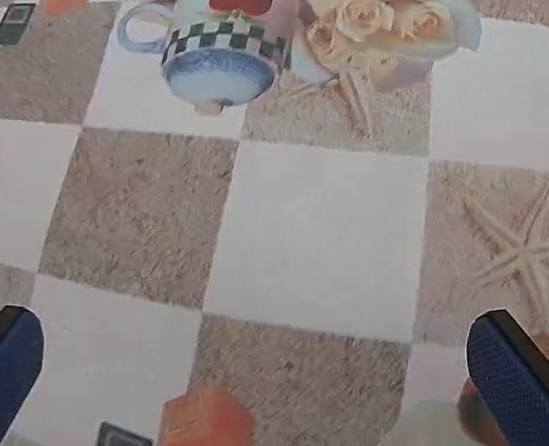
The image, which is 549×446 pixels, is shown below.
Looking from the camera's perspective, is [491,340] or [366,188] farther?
[366,188]

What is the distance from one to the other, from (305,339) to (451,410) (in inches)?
1.92

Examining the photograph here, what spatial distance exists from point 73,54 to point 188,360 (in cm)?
13.3

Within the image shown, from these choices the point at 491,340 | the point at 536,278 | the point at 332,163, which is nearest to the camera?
the point at 491,340

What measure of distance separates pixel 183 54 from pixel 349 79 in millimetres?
64

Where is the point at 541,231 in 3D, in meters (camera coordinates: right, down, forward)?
(0.085, 0.005, 0.147)

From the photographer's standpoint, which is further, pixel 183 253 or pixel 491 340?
pixel 183 253

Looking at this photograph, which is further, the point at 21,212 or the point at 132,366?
the point at 21,212

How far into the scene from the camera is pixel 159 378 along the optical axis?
15.2 centimetres

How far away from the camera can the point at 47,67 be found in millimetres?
195

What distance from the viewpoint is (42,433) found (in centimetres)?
15.1

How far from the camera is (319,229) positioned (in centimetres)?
15.9

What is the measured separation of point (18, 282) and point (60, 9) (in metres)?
0.12

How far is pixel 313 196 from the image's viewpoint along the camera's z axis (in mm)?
162

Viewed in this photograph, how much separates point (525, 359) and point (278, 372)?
3.09 inches

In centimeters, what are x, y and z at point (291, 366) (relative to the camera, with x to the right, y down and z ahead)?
(0.5, 4.3, 14.8)

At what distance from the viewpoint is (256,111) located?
17.4 cm

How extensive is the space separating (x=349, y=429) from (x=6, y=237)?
138mm

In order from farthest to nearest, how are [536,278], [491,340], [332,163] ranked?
[332,163], [536,278], [491,340]

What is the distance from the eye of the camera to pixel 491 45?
16.5 centimetres

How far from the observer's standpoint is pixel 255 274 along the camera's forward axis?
0.517ft

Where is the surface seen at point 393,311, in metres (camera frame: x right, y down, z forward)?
(0.035, 0.027, 0.148)

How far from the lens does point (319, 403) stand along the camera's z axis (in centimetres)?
14.4
